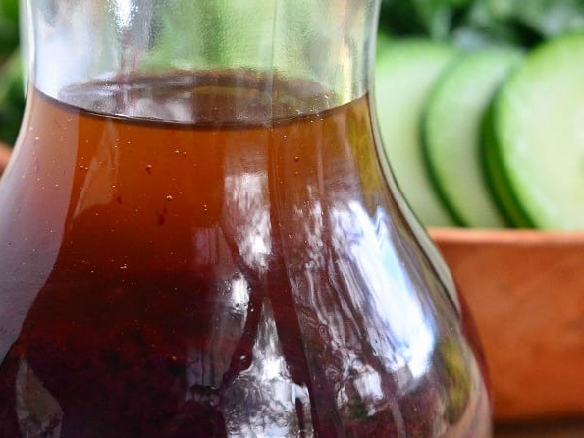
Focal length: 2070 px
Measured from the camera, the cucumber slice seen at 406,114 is 470 millimeters away.
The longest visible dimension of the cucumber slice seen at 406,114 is 42 millimeters.
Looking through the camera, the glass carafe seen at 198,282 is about 324 millimeters away.
